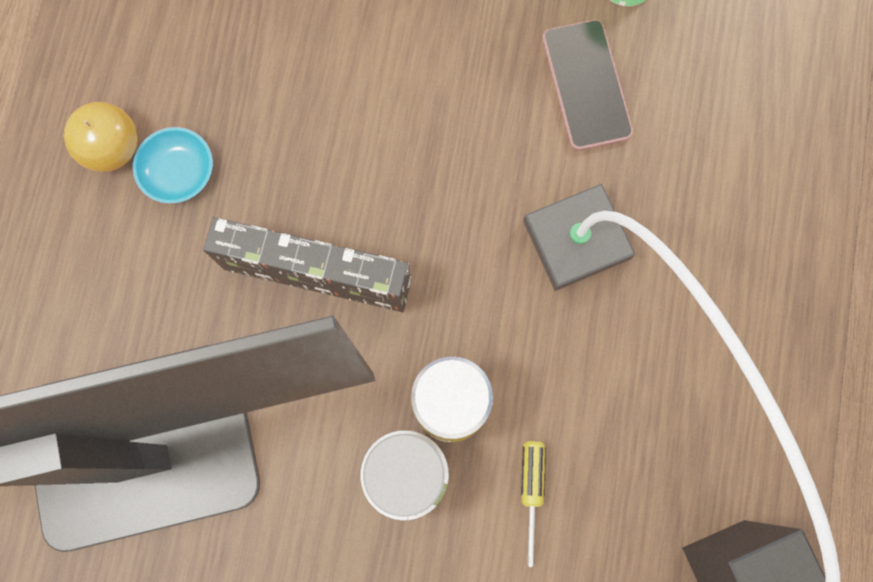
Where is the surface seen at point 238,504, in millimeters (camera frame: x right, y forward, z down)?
(-197, 905, 212)

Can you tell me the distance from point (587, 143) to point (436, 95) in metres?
0.173

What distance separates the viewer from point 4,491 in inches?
36.17

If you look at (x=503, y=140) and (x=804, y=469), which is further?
(x=503, y=140)

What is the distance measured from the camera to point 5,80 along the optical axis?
1.751 meters

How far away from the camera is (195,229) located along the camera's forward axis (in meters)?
0.971

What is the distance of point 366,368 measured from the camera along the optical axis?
0.727 meters

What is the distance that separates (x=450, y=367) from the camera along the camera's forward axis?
0.830m

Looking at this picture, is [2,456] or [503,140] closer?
[2,456]

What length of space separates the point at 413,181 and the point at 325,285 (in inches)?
6.30

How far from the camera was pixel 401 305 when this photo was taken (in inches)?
35.73

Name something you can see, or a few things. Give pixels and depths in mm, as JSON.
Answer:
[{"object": "bowl", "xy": [172, 165], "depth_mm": 981}, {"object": "screwdriver", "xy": [533, 486], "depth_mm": 895}]

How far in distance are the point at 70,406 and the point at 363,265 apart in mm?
359

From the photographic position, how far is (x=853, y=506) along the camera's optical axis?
5.198 ft

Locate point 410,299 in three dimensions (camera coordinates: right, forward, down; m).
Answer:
(-0.027, 0.954, 0.009)

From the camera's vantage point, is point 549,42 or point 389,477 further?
point 549,42

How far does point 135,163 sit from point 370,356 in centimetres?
32.3

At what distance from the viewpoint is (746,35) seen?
3.313ft
